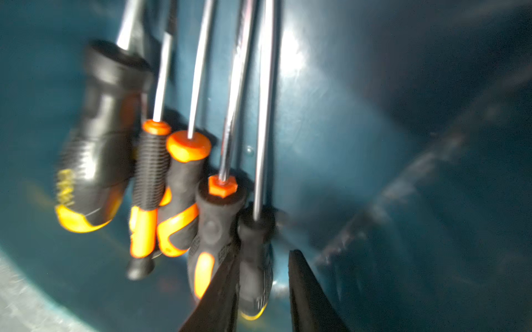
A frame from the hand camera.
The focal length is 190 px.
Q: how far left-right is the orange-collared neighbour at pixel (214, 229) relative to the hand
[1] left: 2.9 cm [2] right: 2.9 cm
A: 1
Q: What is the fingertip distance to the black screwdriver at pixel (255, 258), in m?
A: 0.012 m
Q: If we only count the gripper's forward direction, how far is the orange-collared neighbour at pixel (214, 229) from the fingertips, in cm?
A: 0.8 cm
